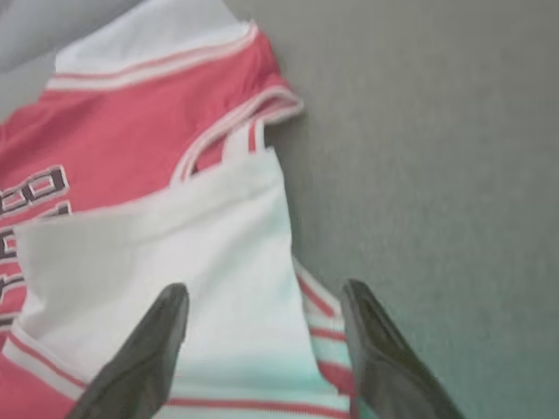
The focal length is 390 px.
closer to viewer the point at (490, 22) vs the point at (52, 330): The point at (52, 330).
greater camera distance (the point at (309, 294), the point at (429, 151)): The point at (429, 151).
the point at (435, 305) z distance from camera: 0.152 metres.
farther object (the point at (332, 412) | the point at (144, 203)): The point at (144, 203).
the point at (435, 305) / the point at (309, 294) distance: 0.050 metres.
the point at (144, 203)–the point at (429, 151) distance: 0.140 metres.
